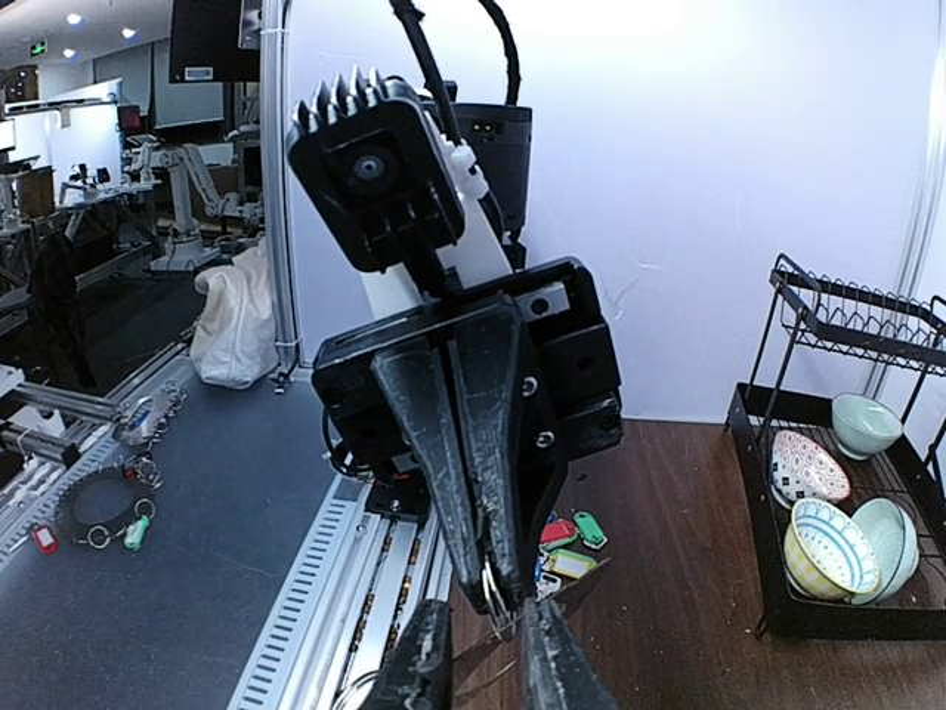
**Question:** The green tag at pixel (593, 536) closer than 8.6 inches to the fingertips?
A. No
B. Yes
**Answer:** A

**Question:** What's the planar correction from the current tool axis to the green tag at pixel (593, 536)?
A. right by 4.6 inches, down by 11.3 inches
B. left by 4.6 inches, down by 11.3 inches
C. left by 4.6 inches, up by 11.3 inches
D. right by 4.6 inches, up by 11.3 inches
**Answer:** A

